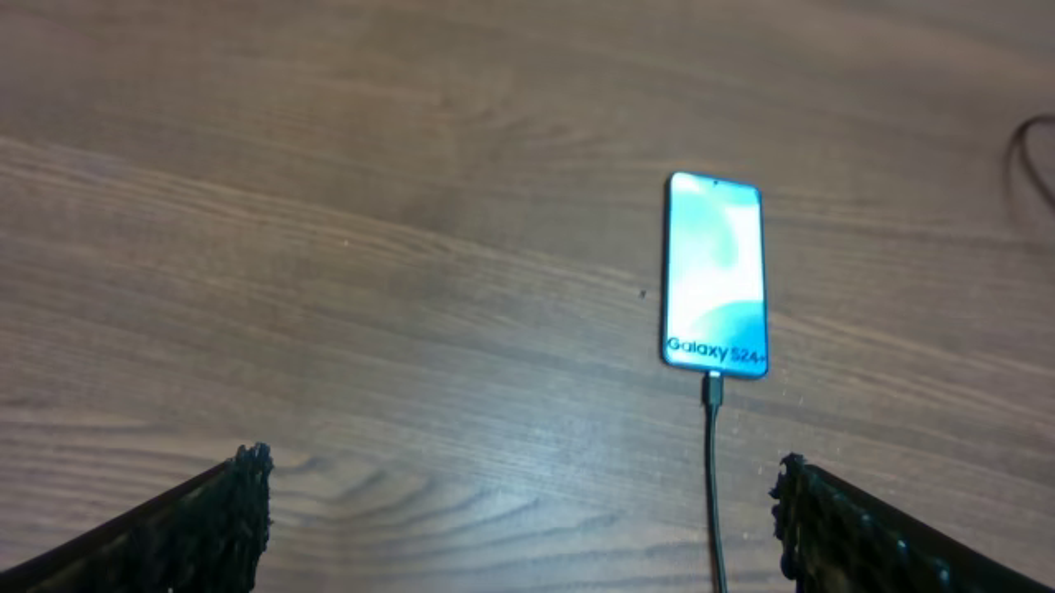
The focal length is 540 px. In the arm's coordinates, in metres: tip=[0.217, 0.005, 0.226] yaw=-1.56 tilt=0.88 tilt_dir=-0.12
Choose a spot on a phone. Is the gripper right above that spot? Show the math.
Phone: at (716, 340)
Spot straight below the gripper: (459, 517)
Offset right in the image ≈ 0.167 m
Offset up in the image ≈ 0.114 m
Image right, in the arm's axes = (cos(yaw), sin(yaw)) = (cos(-1.56), sin(-1.56)) = (0.011, -1.000)
Image up, in the arm's axes = (-sin(yaw), cos(yaw)) = (1.000, 0.011)
Move = offset right × image right + offset up × image up = 0.167 × (0.011, -1.000) + 0.114 × (1.000, 0.011) = (0.116, -0.166) m
Target = tip + move = (0.217, 0.005) + (0.116, -0.166) = (0.333, -0.161) m
Length of the move = √(0.116² + (-0.166)²) = 0.203 m
Lined up (within 0.02 m)? 0.203 ≥ 0.02, so no
